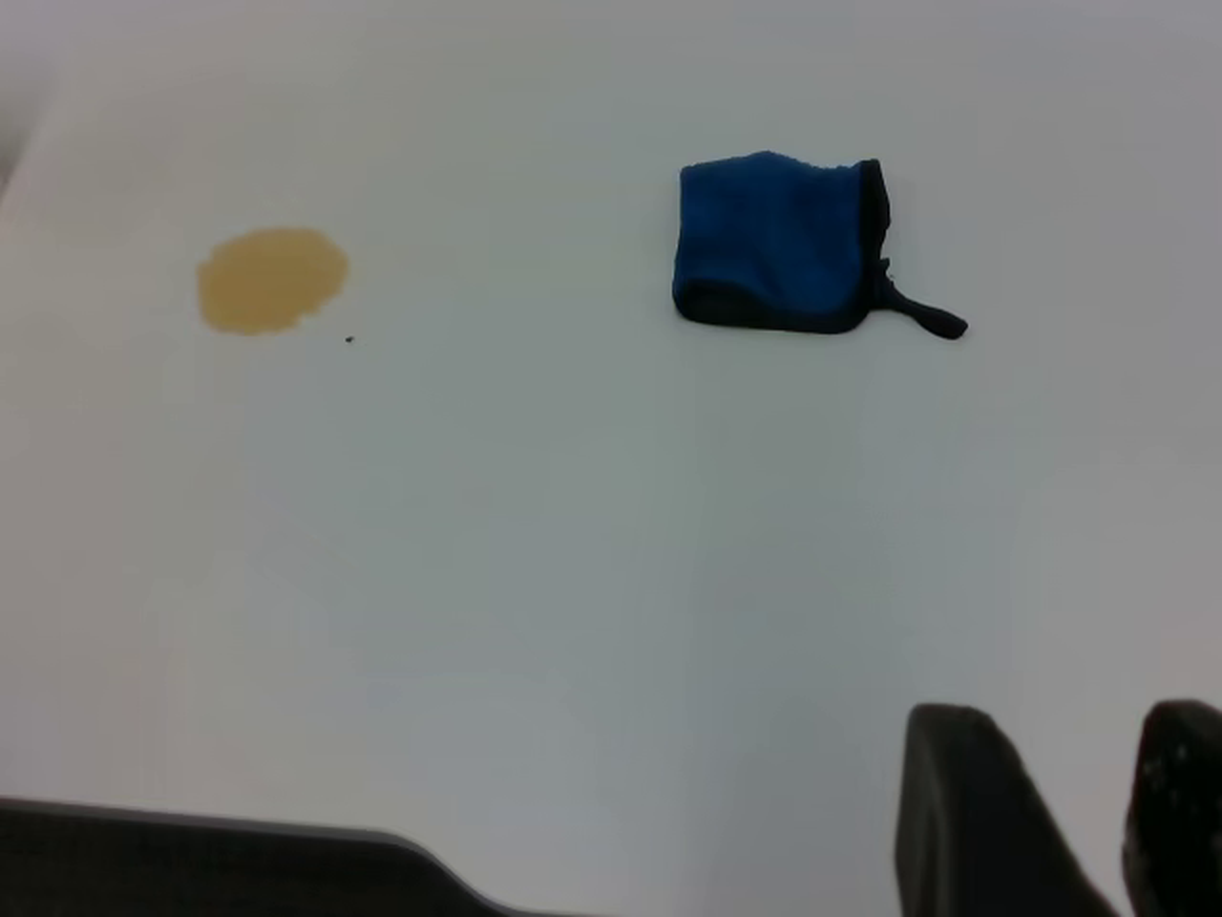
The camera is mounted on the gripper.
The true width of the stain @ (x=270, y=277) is 7.6 cm.
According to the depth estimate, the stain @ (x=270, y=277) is 62.0 cm from the camera.
